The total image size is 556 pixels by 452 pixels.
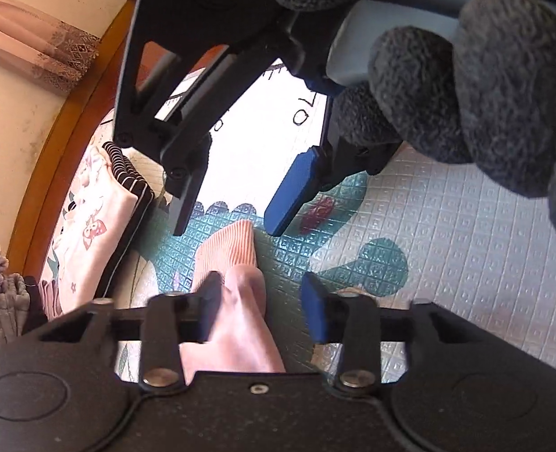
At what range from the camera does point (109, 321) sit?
81mm

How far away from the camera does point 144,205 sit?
0.979ft

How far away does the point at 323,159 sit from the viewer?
0.146 meters

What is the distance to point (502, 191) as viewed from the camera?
0.375 feet

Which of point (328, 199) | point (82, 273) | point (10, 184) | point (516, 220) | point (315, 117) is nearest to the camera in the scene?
point (516, 220)

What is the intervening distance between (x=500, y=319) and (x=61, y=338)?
0.475 feet

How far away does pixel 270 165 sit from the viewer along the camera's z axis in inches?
8.50

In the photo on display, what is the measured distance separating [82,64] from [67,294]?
1106 mm

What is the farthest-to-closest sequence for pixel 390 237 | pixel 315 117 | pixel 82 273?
pixel 82 273
pixel 315 117
pixel 390 237

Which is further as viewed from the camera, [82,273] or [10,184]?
[10,184]

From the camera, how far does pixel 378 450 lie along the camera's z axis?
4.5 centimetres

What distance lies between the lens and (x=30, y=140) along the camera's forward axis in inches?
41.71

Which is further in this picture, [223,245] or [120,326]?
[223,245]

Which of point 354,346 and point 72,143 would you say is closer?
point 354,346

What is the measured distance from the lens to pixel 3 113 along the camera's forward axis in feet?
3.111

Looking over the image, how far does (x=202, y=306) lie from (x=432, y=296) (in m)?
0.089

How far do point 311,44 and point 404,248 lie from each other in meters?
0.093

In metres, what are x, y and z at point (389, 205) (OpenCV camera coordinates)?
(0.052, -0.009, 0.150)

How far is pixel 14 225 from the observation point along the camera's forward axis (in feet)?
3.535

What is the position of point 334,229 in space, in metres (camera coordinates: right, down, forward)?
(0.029, 0.002, 0.168)

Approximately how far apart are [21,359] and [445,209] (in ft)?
0.508

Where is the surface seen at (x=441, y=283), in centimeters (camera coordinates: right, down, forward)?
(6.6, 2.4, 12.3)

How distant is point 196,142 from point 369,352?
9.3cm
